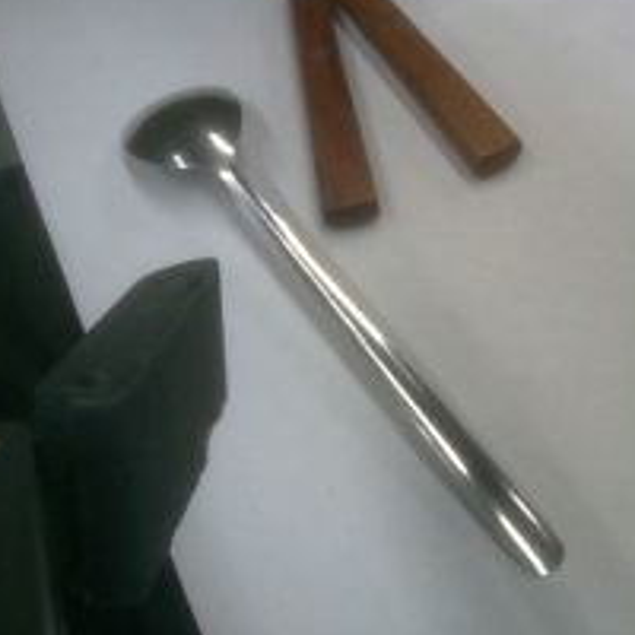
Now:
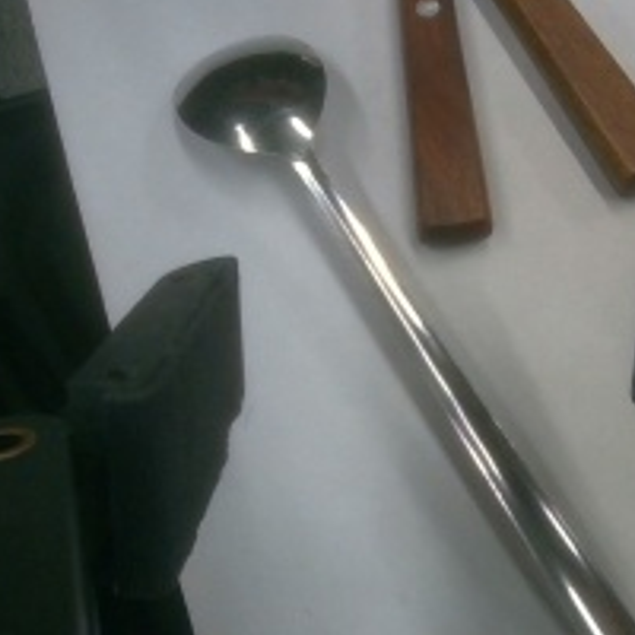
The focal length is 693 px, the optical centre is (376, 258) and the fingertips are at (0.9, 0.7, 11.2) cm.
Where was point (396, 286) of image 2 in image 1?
[311, 262]
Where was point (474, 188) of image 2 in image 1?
[363, 181]
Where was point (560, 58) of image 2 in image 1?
[423, 80]
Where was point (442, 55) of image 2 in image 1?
[334, 87]
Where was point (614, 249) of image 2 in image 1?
[476, 216]
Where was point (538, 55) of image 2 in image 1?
[406, 80]
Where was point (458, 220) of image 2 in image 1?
[350, 203]
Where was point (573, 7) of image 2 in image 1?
[430, 44]
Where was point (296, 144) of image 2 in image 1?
[220, 158]
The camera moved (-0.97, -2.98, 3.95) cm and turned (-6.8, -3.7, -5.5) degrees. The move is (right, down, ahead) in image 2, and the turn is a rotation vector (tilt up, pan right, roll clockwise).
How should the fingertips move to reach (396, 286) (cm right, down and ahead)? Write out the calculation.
In image 1: (311, 262)
Lens distortion: small
Without the rotation = (311, 262) rotated by (6.8, 3.7, 5.5) degrees = (360, 176)
Disparity in y = 176 - 286 = -110 px
Pixels from centre = 176 - 258 = -82 px
Depth = (focal length * move down - pixels from centre * move ahead) / disparity = (693 * (-2.98) - (-82) * 3.95) / (-110) = (-2065.14 - (-323.9)) / (-110) = -1741.24 / (-110) = 15.8 cm
Right of the camera = (x - centre x) * depth / focal length = (396 - 376) * 15.8 / 693 = 0.5 cm
Down from the camera = (y - centre y) * depth / focal length = (286 - 258) * 15.8 / 693 = 0.6 cm
Offset = (right, down, depth) - fingertips = (0.5, 0.6, 15.8) - (0.9, 0.7, 11.2) = (-0.4, -0.1, 4.6) cm
Between the fingers? no
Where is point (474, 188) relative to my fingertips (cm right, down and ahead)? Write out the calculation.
In image 1: (363, 181)
Lens distortion: small
Without the rotation = (363, 181) rotated by (6.8, 3.7, 5.5) degrees = (420, 97)
Disparity in y = 97 - 188 = -91 px
Pixels from centre = 97 - 258 = -161 px
Depth = (focal length * move down - pixels from centre * move ahead) / disparity = (693 * (-2.98) - (-161) * 3.95) / (-91) = (-2065.14 - (-635.95)) / (-91) = -1429.19 / (-91) = 15.7 cm
Right of the camera = (x - centre x) * depth / focal length = (474 - 376) * 15.7 / 693 = 2.2 cm
Down from the camera = (y - centre y) * depth / focal length = (188 - 258) * 15.7 / 693 = -1.6 cm
Offset = (right, down, depth) - fingertips = (2.2, -1.6, 15.7) - (0.9, 0.7, 11.2) = (1.3, -2.3, 4.5) cm
Between the fingers? no
